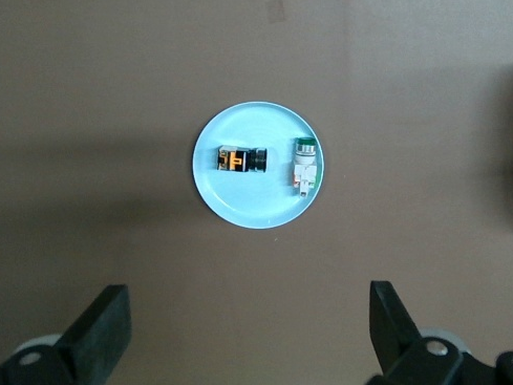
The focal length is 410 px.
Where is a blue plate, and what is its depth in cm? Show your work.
Pixel: (257, 200)
Opposite edges: (193, 165), (323, 165)
Size in pixels = 323 - 193 = 130 px
Physical size ~ 18.7 cm
Depth = focal length * physical size / size in pixels = 410 * 18.7 / 130 = 59.0 cm
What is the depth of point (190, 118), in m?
0.584
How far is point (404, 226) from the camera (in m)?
0.608
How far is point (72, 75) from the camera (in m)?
0.575
